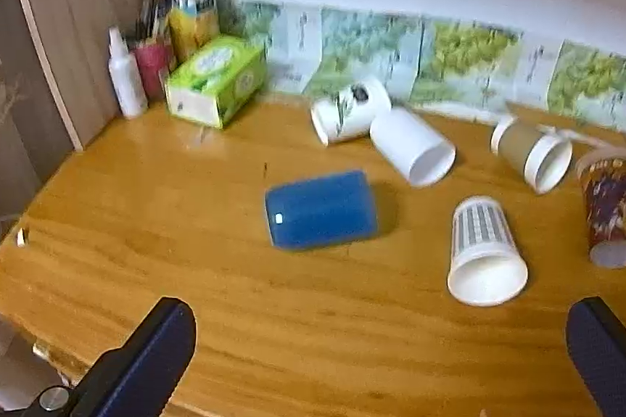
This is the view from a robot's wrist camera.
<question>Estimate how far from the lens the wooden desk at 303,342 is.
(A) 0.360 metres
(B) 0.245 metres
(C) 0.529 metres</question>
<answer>A</answer>
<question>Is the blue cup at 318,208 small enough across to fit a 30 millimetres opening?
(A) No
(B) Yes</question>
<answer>A</answer>
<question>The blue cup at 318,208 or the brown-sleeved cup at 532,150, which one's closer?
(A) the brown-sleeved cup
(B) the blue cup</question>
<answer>B</answer>
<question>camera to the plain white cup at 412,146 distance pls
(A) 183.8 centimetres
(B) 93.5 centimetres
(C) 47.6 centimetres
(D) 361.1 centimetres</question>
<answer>C</answer>
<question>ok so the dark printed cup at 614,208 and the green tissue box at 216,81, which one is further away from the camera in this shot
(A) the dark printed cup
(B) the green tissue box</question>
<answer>B</answer>
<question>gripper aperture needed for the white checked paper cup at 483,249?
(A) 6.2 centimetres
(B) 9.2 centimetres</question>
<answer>A</answer>
